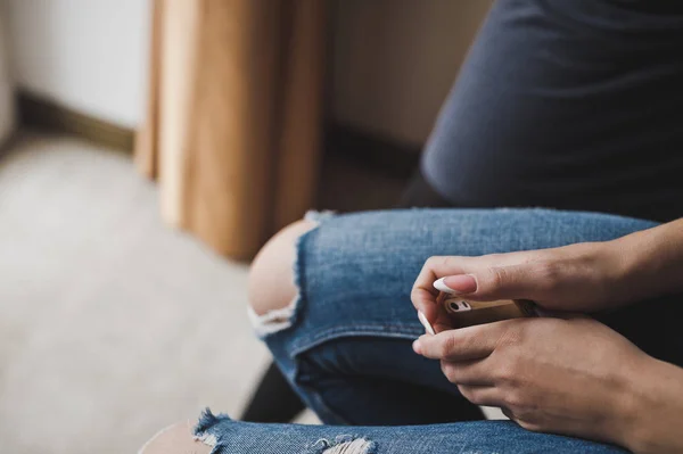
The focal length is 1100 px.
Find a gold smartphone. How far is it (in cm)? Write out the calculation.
Position in the image: (484, 310)
Endpoints: (444, 308), (535, 311)
Span in pixels = sqrt((535 - 444)**2 + (311 - 308)**2) = 91 px
Actual span ~ 7.0 cm
Distance = focal length * actual span / span in pixels = 1100 * 7.0 / 91 = 84.6 cm
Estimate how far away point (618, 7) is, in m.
1.01
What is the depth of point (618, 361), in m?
0.80
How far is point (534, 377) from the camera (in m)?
0.81
